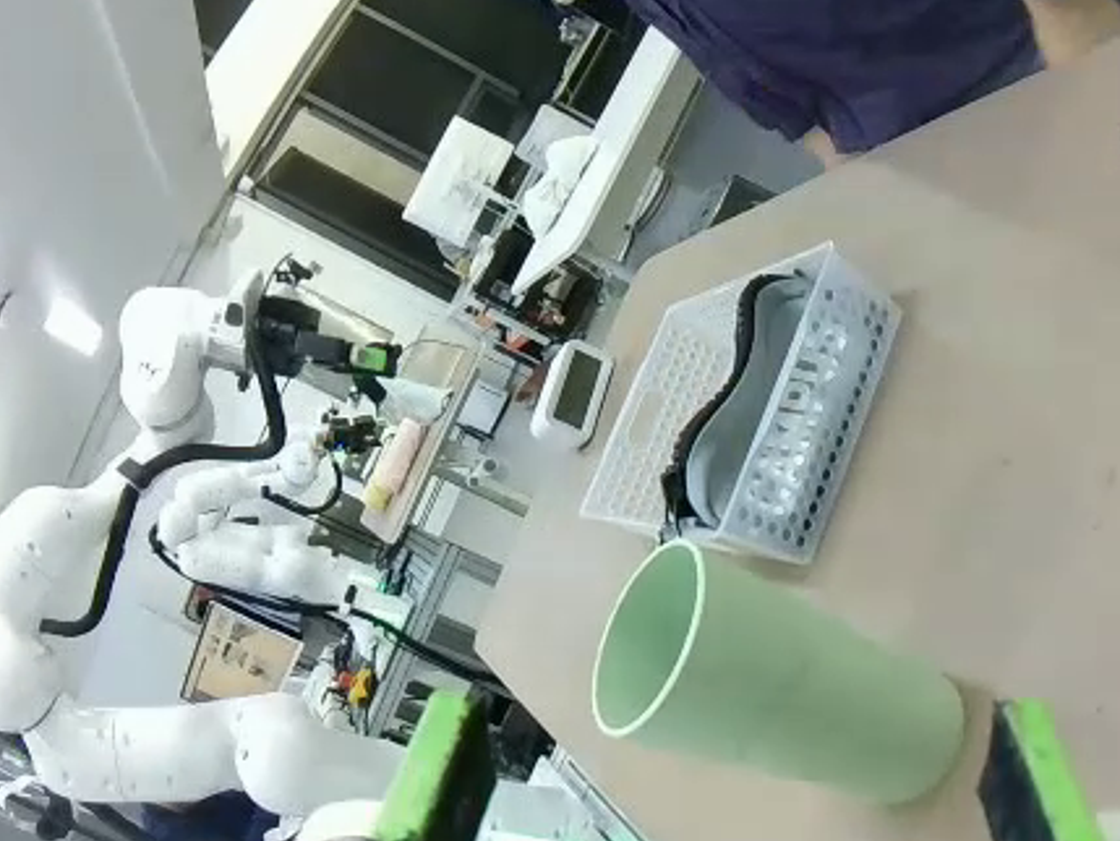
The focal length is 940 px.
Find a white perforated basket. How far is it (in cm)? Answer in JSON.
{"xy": [779, 507], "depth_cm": 59.7}
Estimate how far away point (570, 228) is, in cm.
209.5
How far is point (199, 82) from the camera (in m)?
3.939
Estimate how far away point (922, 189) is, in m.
0.700
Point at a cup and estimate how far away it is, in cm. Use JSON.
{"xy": [721, 667], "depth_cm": 35.6}
